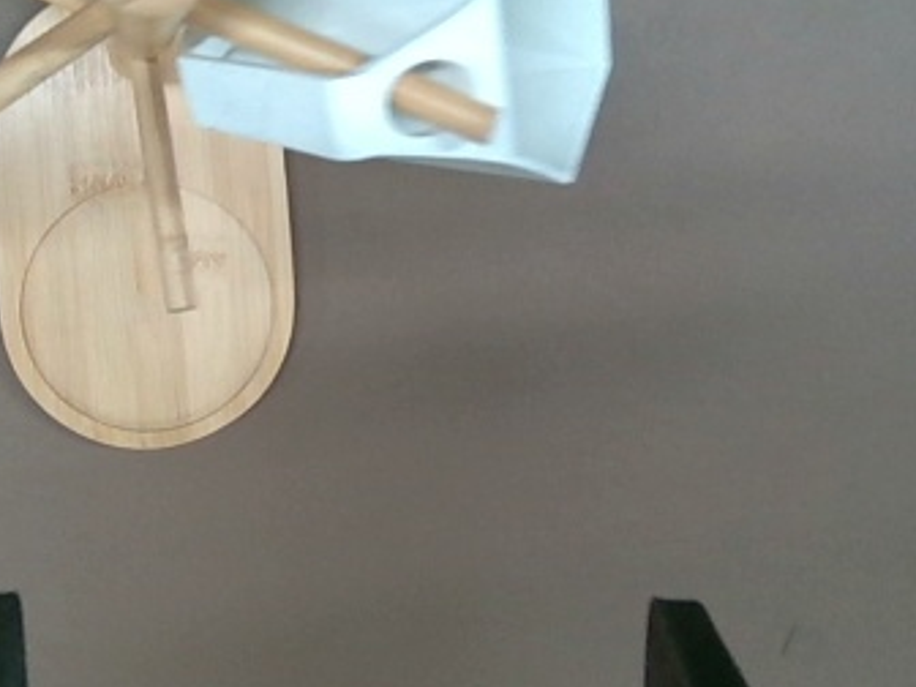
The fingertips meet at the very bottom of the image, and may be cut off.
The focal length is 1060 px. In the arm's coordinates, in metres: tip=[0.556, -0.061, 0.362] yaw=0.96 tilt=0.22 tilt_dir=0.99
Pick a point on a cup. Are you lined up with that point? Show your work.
Cup: at (462, 6)
Going straight down, the gripper lands at: (220, 335)
Gap right in the picture ~ 0.047 m
Gap up in the picture ~ 0.115 m
Picture right, in the arm's axes = (cos(yaw), sin(yaw)) = (cos(0.96), sin(0.96)) = (0.574, 0.819)
Picture up, in the arm's axes = (-sin(yaw), cos(yaw)) = (-0.819, 0.574)
Move = gap right * picture right + gap up * picture up = 0.047 * (0.574, 0.819) + 0.115 * (-0.819, 0.574) = (-0.067, 0.105) m
Goal = tip + move = (0.556, -0.061) + (-0.067, 0.105) = (0.489, 0.044) m
Length of the move = sqrt((-0.067)**2 + 0.105**2) = 0.125 m
Lined up (within 0.02 m)? 0.125 >= 0.02, so no
